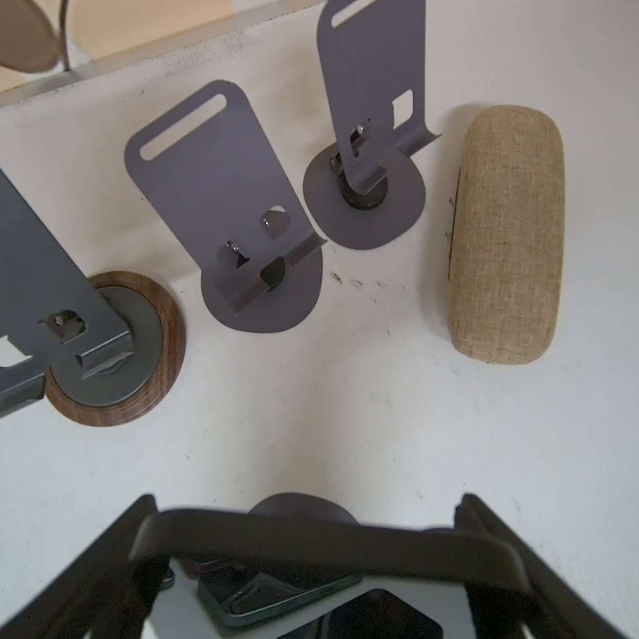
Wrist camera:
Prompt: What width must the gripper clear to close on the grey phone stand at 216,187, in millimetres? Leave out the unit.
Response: 59

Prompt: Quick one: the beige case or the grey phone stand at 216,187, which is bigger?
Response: beige case

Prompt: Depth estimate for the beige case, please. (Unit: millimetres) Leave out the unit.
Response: 215

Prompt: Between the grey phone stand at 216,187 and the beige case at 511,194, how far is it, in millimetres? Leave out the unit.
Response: 172

